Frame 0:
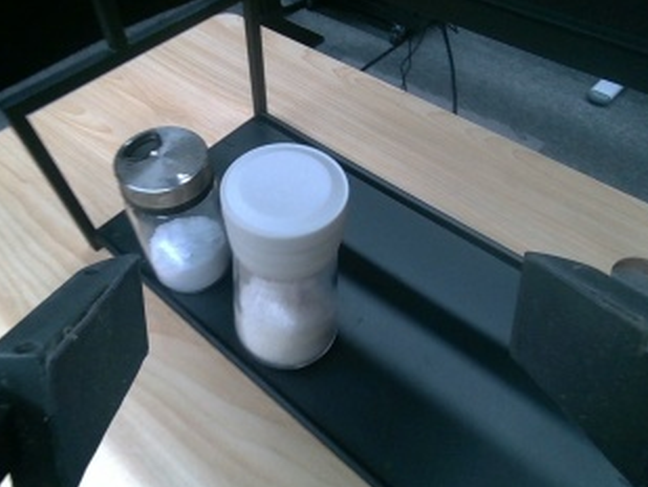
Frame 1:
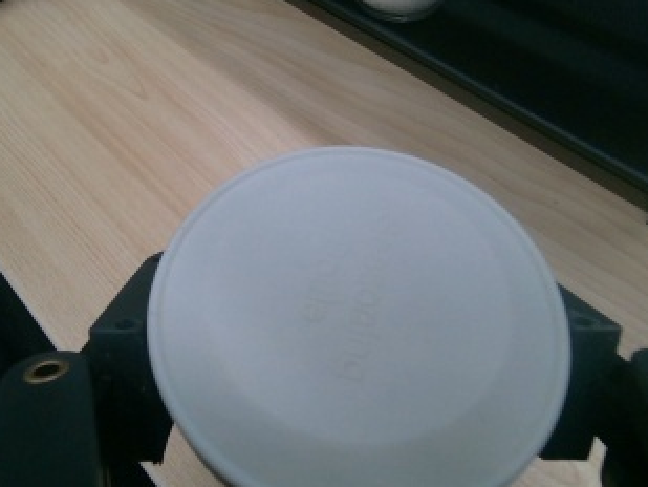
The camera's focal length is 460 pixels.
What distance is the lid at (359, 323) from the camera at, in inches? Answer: It's about 2.8 in away.
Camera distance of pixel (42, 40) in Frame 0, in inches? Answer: Around 55.4 in.
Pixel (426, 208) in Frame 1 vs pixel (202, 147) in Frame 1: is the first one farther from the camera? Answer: No
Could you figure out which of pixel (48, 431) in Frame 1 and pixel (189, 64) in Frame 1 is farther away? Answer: Pixel (189, 64) in Frame 1 is further away.
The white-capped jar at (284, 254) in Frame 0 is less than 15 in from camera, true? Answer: Yes
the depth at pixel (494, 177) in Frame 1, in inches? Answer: That's 10.1 in.
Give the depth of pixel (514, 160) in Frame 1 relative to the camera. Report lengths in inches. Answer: Estimated at 10.5 in.
